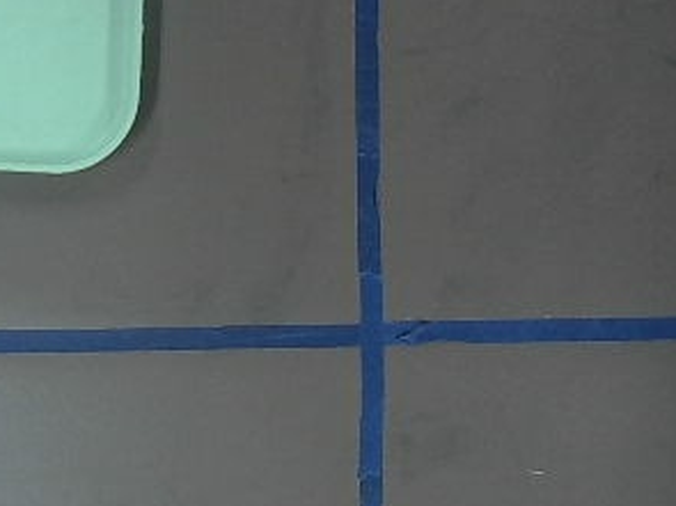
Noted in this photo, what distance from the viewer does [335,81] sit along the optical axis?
0.460 m

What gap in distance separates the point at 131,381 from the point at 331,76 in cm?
15.4

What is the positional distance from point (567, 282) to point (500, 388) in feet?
0.175

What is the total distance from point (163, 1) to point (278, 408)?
178 millimetres

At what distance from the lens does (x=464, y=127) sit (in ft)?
1.529

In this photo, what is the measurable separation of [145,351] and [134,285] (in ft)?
0.094

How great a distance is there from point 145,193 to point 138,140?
22mm

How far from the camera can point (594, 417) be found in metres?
0.470

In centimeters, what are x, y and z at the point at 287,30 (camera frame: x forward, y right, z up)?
(45.8, -2.2, 9.3)

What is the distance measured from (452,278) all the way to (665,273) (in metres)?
0.092

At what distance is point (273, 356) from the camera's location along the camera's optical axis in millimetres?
454

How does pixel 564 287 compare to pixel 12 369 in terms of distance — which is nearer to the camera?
pixel 12 369

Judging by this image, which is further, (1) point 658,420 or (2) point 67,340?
(1) point 658,420

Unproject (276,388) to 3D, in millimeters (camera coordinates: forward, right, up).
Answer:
(454, -26, -58)

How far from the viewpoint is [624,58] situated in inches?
18.68

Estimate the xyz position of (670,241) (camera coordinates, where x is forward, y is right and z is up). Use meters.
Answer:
(0.476, 0.142, 0.004)

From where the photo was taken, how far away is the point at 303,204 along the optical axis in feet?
1.500

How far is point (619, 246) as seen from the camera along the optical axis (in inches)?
18.62

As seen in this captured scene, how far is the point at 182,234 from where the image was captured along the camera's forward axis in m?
0.451

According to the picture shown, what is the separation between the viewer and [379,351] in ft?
1.509
